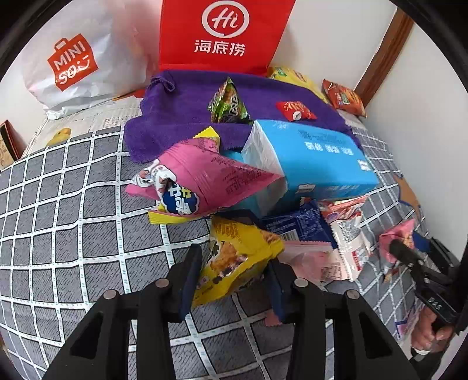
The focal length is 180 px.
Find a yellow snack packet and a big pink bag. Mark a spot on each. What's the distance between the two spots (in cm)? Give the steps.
Yellow snack packet: at (240, 240), depth ~ 9.8 cm
Big pink bag: at (211, 172), depth ~ 11.4 cm
Offset across the image ~ 4.4 cm
Depth offset = 11.4 - 9.8 = 1.6 cm
Distance = sqrt(offset across the image**2 + depth offset**2) = sqrt(4.4**2 + 1.6**2) = 4.7 cm
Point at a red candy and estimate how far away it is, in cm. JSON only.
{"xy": [295, 110], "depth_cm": 27.5}
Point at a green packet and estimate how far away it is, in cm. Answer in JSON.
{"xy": [228, 102], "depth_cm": 18.4}
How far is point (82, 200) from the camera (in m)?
0.138
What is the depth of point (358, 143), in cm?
24.6
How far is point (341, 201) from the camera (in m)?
0.172
